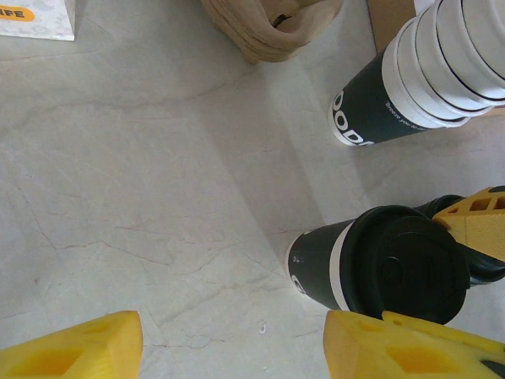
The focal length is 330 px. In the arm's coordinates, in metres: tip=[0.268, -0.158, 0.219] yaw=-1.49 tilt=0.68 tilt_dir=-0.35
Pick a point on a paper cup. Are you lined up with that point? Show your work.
Paper cup: pixel (463, 58)
Where the gripper would land if lowered straight down: (155, 279)
Offset right in the image ≈ 0.162 m
Offset up in the image ≈ 0.137 m
Image right, in the arm's axes = (cos(yaw), sin(yaw)) = (cos(-1.49), sin(-1.49)) = (0.081, -0.997)
Image up, in the arm's axes = (-sin(yaw), cos(yaw)) = (0.997, 0.081)
Move = offset right × image right + offset up × image up = 0.162 × (0.081, -0.997) + 0.137 × (0.997, 0.081) = (0.150, -0.150) m
Target = tip + move = (0.268, -0.158) + (0.150, -0.150) = (0.418, -0.308) m
Length of the move = √(0.150² + (-0.150)²) = 0.212 m
Lined up (within 0.02 m)? 0.212 ≥ 0.02, so no
